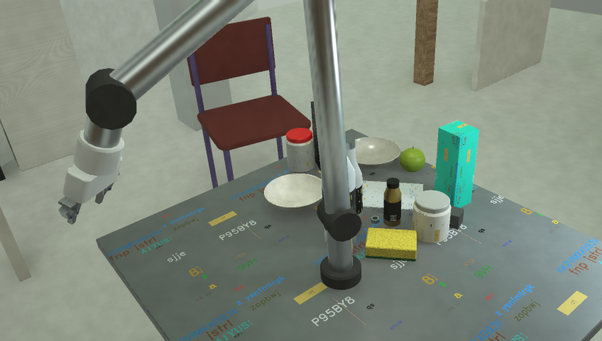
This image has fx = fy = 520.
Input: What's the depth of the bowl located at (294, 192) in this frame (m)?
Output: 1.42
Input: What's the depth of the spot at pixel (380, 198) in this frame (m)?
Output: 1.34
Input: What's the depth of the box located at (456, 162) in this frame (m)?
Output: 1.23
